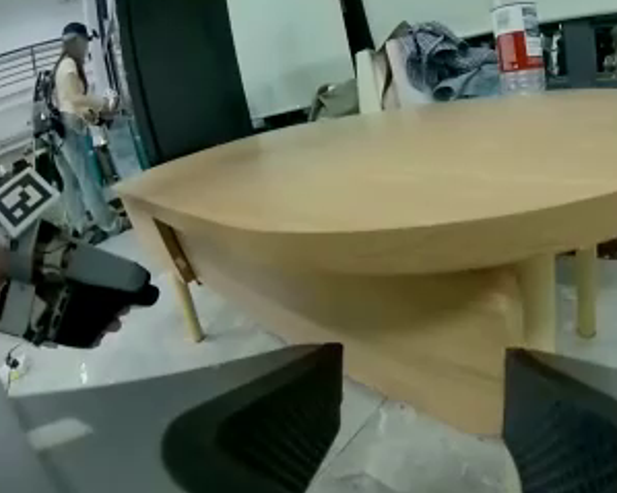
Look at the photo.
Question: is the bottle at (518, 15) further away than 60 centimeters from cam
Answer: No

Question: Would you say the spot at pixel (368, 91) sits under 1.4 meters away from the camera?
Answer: Yes

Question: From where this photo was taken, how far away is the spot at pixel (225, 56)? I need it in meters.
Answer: 1.042 meters.

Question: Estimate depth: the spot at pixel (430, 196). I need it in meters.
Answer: Depth: 0.092 meters.

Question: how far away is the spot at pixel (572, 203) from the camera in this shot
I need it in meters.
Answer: 0.058 meters or so.

